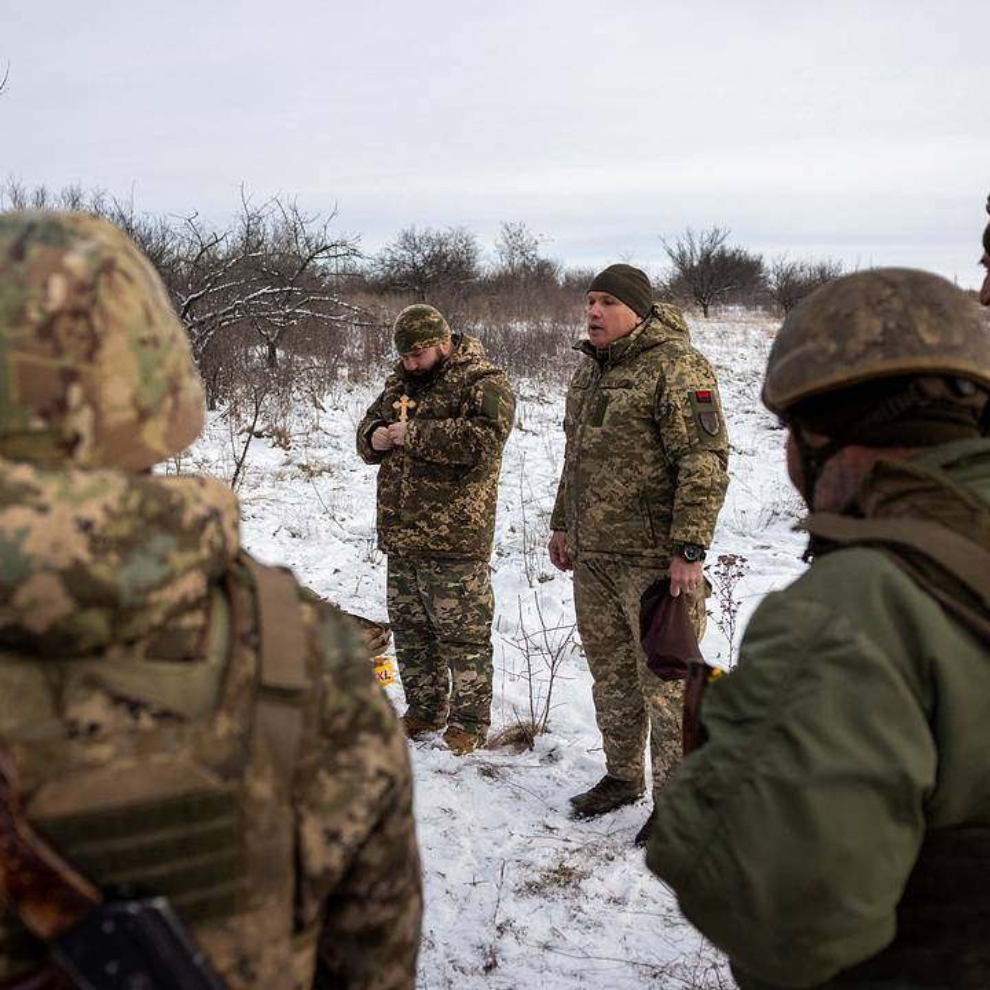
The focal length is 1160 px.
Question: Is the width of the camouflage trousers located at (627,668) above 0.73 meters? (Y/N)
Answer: N

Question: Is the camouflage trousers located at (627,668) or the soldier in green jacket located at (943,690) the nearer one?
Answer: The soldier in green jacket

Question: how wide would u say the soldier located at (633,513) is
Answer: Roughly 0.46 meters

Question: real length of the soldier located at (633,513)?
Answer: Roughly 1.50 meters

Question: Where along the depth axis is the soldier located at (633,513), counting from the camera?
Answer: Roughly 3.24 meters

